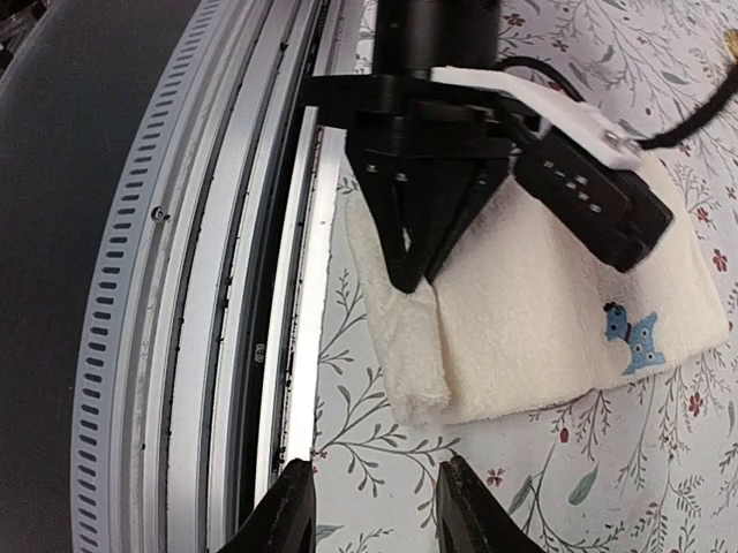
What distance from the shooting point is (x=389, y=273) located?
20.2 cm

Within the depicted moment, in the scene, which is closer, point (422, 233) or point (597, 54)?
point (422, 233)

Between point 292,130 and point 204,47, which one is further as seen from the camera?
point 204,47

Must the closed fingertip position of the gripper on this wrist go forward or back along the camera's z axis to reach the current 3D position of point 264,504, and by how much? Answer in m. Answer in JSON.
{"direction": "back", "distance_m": 0.023}

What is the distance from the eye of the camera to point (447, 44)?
0.134 m

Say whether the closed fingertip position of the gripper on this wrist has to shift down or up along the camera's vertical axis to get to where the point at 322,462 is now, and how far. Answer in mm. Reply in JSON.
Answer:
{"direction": "down", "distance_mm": 49}

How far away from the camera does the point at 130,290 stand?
0.229 meters

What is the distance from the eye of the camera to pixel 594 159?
9.9 centimetres

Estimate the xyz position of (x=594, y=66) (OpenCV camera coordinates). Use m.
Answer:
(0.184, -0.171, 0.257)

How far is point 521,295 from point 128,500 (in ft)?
0.897

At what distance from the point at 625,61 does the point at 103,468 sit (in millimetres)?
511

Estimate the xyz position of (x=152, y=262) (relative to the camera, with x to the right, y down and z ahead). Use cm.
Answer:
(-14.4, -0.8, 23.3)

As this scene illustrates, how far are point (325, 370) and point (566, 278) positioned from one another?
5.74 inches

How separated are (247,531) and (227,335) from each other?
0.553 ft

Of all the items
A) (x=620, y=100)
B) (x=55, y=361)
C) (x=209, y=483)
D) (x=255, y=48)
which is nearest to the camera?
(x=209, y=483)

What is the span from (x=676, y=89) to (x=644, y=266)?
0.194 metres

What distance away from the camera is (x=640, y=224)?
0.093m

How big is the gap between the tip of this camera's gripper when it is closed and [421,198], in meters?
0.107

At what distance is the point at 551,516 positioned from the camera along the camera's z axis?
174 millimetres

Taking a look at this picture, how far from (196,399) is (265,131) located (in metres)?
0.182

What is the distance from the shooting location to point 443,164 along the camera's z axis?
0.144 m

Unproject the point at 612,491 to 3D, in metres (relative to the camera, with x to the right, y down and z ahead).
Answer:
(0.140, 0.126, 0.174)

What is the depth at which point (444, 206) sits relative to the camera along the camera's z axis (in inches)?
6.34

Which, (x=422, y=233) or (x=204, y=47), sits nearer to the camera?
(x=422, y=233)

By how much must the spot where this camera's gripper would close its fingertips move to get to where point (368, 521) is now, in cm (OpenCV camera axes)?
(-0.3, 8.1, 9.0)

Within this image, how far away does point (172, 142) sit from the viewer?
0.854ft

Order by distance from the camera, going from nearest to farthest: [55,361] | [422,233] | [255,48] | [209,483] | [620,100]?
[422,233] → [209,483] → [55,361] → [620,100] → [255,48]
